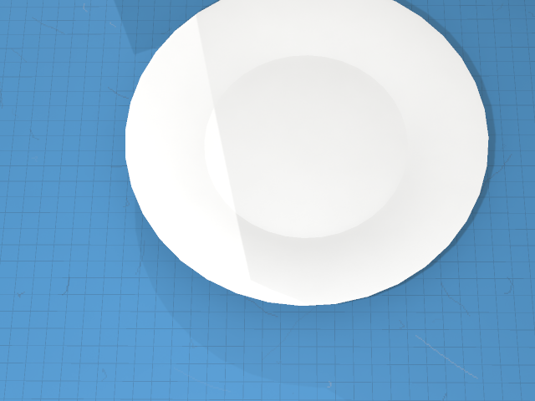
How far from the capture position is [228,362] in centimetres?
66.2

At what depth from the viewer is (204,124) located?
71.4 cm

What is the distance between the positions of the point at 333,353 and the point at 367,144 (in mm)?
125

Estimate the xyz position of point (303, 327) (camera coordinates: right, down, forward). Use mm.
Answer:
(20, 69, 669)

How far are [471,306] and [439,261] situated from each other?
31mm

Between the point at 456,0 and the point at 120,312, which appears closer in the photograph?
the point at 120,312

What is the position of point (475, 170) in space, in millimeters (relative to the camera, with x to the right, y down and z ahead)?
(116, -17, 686)

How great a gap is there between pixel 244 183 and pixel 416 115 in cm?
10.7

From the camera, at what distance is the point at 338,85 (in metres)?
0.724

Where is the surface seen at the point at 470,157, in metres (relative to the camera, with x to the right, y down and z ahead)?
(0.114, -0.024, 0.691)

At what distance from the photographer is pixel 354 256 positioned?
67.3cm

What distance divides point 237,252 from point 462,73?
16.8 cm

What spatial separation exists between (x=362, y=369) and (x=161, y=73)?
0.207m

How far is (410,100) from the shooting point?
28.15 inches

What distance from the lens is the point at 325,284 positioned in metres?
0.663

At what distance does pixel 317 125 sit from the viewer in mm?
713

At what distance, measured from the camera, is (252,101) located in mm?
721

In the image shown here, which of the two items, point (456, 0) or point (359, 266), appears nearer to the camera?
point (359, 266)

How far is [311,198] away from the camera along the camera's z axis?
69.5 cm

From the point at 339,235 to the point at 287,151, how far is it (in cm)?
6.0
